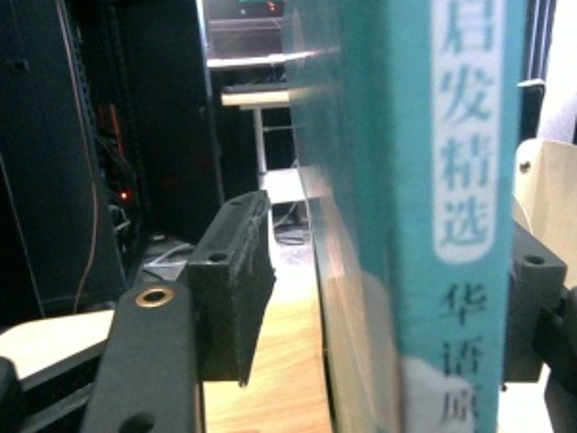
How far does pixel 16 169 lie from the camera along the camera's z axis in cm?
131.1

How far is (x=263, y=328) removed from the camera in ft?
1.311

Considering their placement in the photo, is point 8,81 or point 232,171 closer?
point 8,81

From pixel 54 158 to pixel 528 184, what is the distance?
132.3 cm

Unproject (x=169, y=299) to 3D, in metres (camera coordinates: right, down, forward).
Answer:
(-0.020, 0.014, 0.072)

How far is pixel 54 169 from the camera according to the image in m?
1.305

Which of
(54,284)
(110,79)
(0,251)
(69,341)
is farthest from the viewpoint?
(110,79)

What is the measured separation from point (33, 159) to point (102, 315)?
41.93 inches

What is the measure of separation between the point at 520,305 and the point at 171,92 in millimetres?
1702

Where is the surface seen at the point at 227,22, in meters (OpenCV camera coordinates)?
(-0.235, -0.757, 1.628)

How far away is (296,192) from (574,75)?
5.236ft

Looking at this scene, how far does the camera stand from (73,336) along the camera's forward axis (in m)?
0.413

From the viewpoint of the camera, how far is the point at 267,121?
1.942 meters

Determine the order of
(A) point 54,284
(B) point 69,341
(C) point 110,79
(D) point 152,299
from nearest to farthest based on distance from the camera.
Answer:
(D) point 152,299 → (B) point 69,341 → (A) point 54,284 → (C) point 110,79

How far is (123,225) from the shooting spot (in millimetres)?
1685

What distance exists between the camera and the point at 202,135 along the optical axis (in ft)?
5.175

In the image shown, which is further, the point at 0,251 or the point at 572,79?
the point at 572,79

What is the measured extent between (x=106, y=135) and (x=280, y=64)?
82.5 cm

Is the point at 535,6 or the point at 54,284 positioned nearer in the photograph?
the point at 54,284

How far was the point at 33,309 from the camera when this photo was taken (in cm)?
128.1

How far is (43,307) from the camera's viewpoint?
4.730ft

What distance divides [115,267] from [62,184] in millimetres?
317

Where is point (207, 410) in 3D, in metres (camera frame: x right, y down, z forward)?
(-0.058, 0.142, 0.308)
